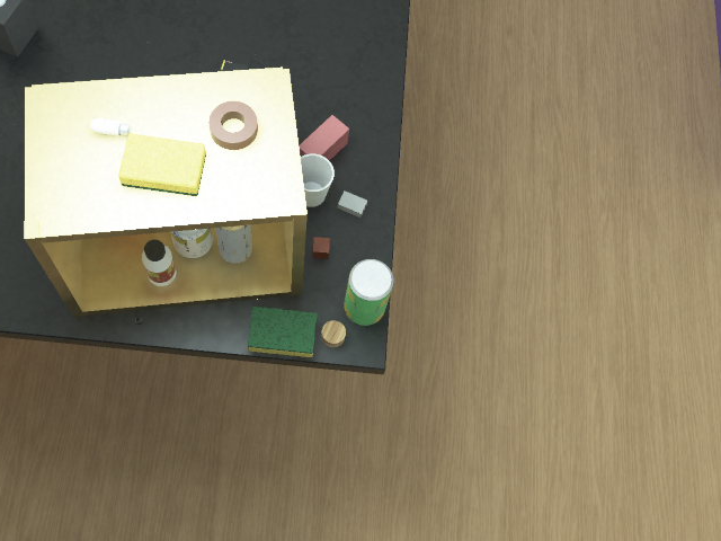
- How far away from the viewer does the cup located at (316, 178) sit?
1. 2.9 m
2. 1.5 m
- 2. 1.5 m
- Please report the distance between the lens and the sponge located at (282, 331).
1. 2.1 m
2. 1.4 m
3. 3.1 m
- 2. 1.4 m
- Of the two, the spot at (447, 276) and the plug located at (110, 127), which one is farther back?
1. the plug located at (110, 127)
2. the spot at (447, 276)
- 2. the spot at (447, 276)
- How far away does the spot at (144, 304) sit from the point where this was shot?
1. 1.4 m
2. 0.7 m
3. 0.3 m
- 1. 1.4 m
- Work out how far the spot at (412, 399) is from the camera's viewpoint.
1. 4.9 m
2. 2.1 m
3. 3.2 m
4. 7.4 m
- 2. 2.1 m
- Tell me how far into the scene the spot at (581, 178) sits, measured from the camera.
1. 2.4 m
2. 3.6 m
- 1. 2.4 m
